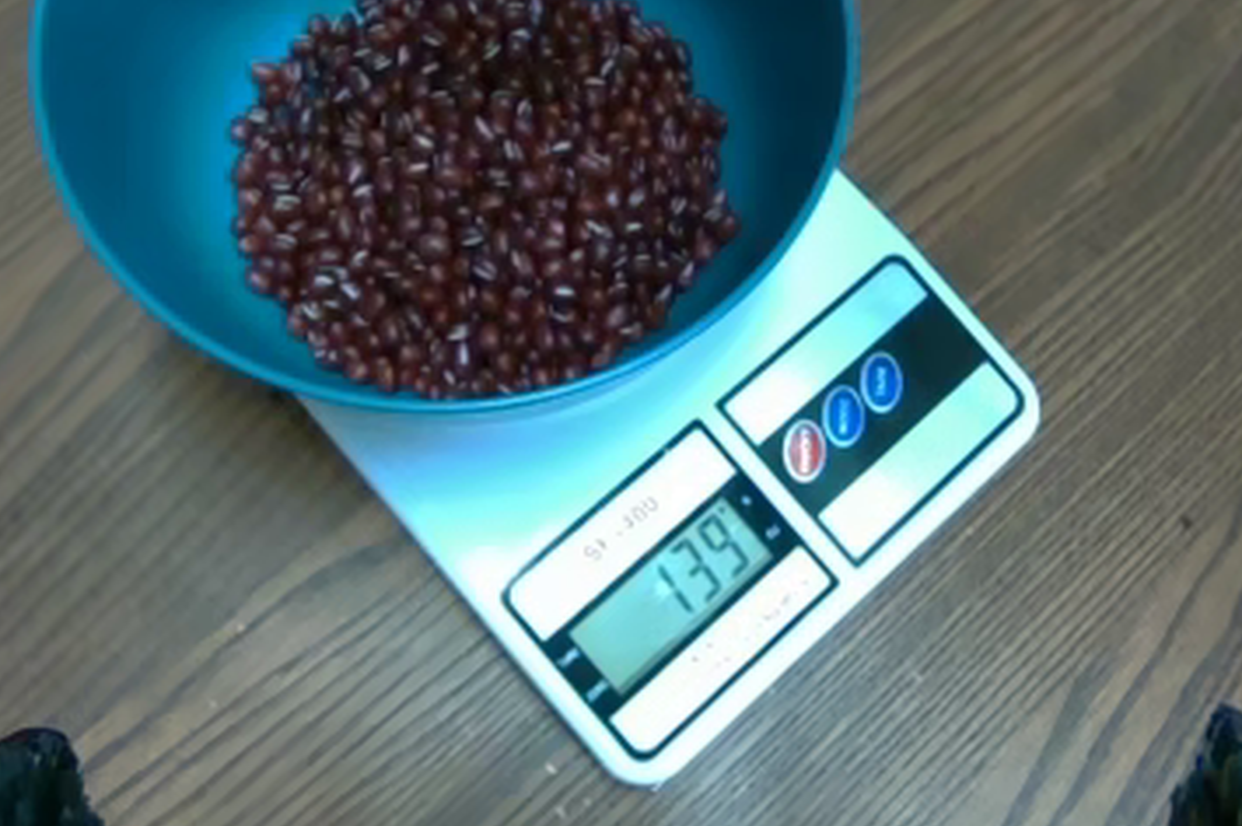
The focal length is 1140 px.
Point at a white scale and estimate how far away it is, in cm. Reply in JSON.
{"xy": [662, 519], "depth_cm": 28.9}
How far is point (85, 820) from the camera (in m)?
0.097
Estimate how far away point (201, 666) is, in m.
0.289
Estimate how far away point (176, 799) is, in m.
0.279
